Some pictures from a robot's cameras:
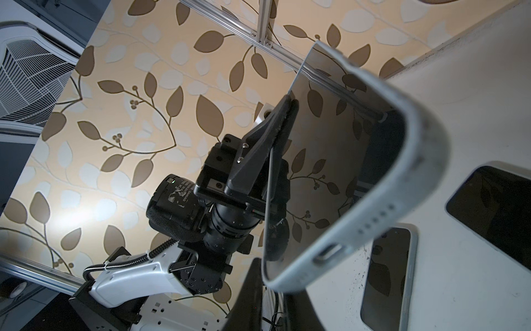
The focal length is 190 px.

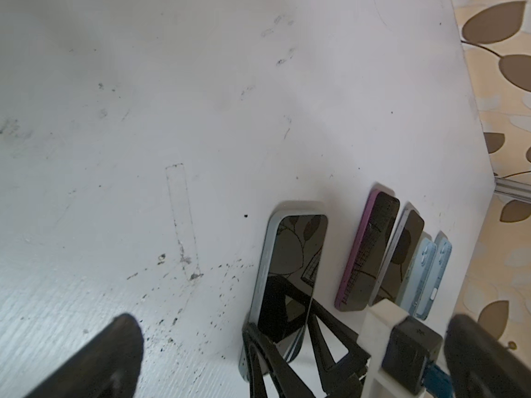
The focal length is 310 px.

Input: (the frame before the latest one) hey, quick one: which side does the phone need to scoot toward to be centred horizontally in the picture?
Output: left
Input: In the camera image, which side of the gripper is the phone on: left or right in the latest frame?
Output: right
